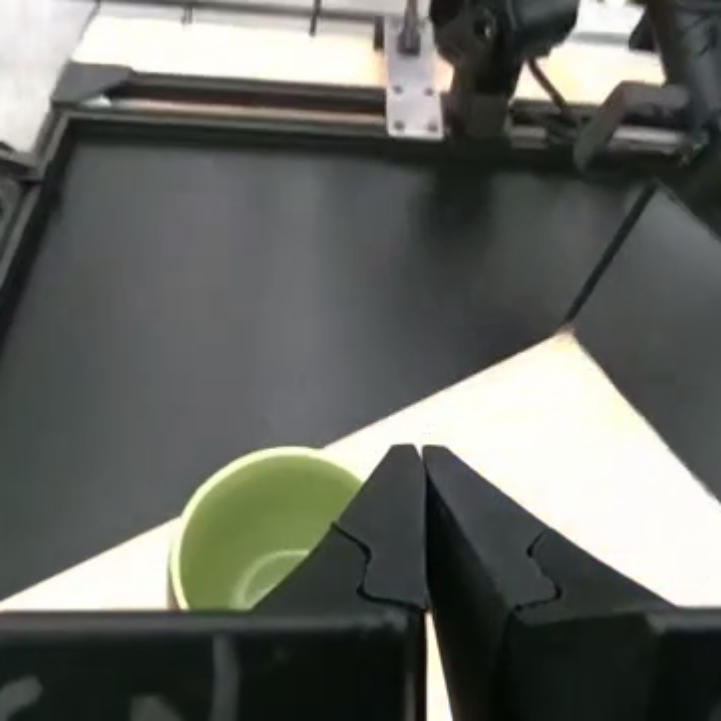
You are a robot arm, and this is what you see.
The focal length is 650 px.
Q1. Distance from the jaw tips to the green mug located at (257,537) along the approach axis?
A1. roughly 15.6 centimetres

Q2. Please report the left/right offset of the green mug located at (257,537) from the gripper.
A2. left: 5.9 centimetres

Q3. What's the image-vertical offset of the green mug located at (257,537) from the gripper's line in the wrist camera?
A3. down: 11.9 centimetres

